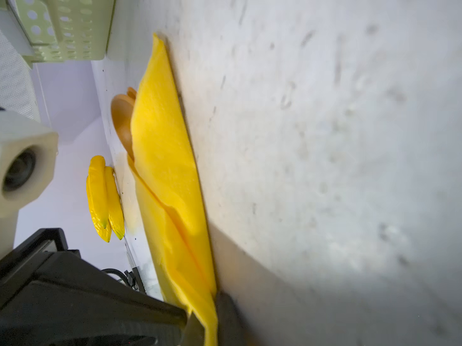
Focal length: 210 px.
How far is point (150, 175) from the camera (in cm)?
10.1
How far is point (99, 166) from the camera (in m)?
0.51
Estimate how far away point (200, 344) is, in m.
0.07
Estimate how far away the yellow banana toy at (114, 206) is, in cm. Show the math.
Actual size ~ 16.7 cm
Endpoints: (111, 167), (118, 237)
Apparent size = sqrt((118 - 111)**2 + (237 - 167)**2) = 70 px
Depth = focal length * actual size / apparent size = 210 * 16.7 / 70 = 50.1 cm
